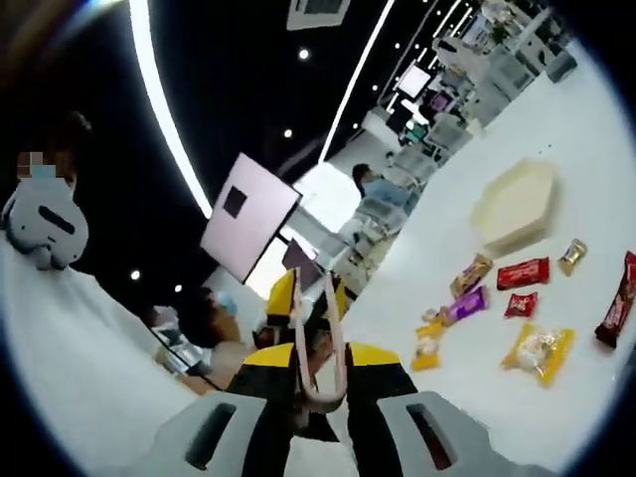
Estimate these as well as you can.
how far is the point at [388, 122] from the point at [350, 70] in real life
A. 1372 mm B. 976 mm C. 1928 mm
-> A
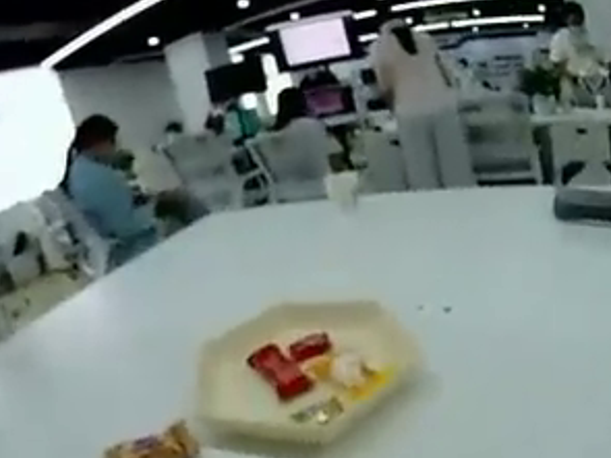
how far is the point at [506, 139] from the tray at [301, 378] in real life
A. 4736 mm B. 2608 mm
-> B
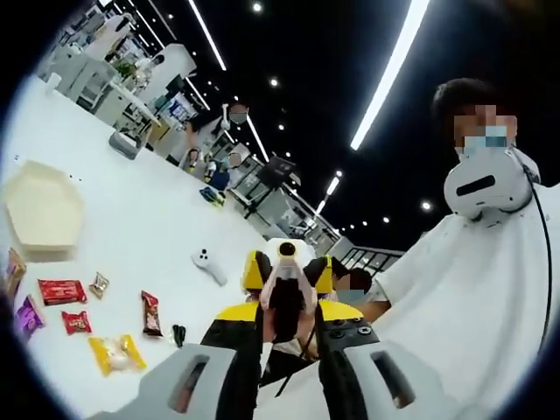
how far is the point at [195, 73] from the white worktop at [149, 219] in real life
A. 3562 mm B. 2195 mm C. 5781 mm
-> C
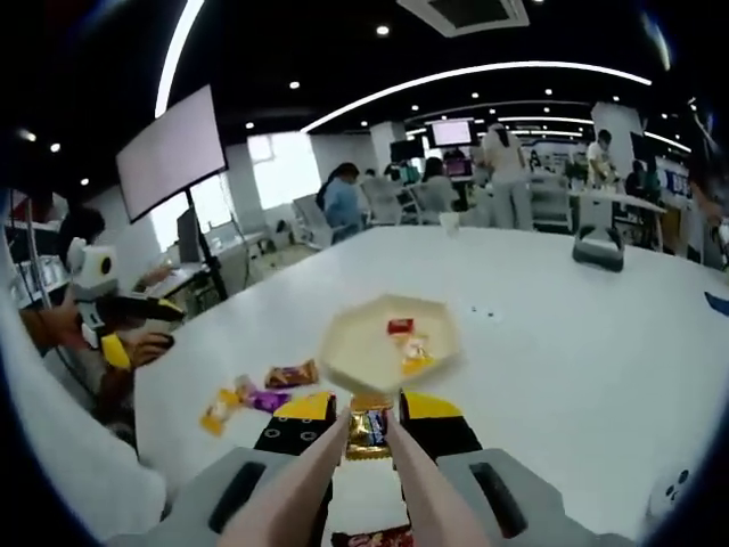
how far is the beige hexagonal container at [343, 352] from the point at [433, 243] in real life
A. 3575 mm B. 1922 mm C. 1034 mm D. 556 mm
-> D
